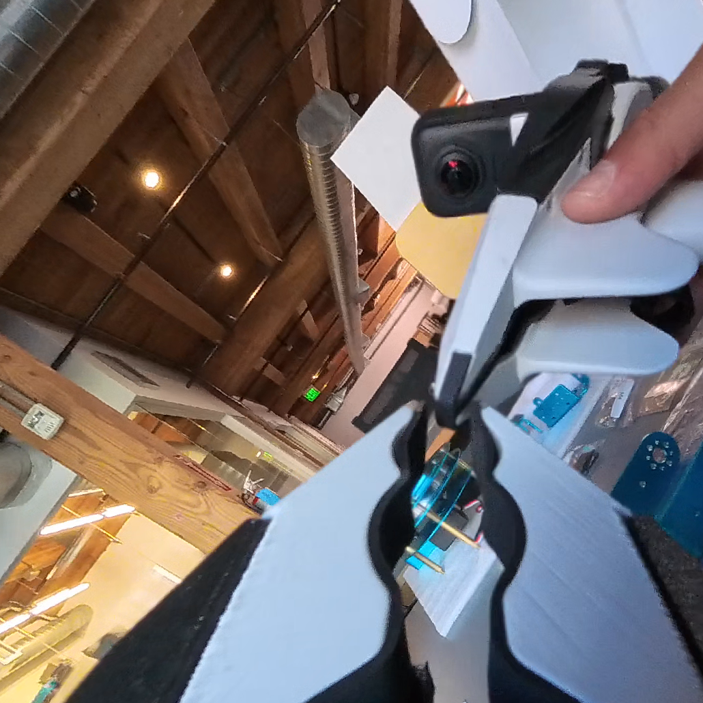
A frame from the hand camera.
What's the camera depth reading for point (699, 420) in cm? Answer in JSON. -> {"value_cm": 27.1}
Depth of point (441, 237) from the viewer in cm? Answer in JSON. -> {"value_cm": 147.4}
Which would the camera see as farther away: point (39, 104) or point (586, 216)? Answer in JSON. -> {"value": "point (39, 104)"}
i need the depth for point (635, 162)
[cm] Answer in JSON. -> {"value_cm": 15.6}
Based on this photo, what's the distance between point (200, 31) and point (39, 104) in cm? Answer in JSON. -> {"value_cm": 199.3}
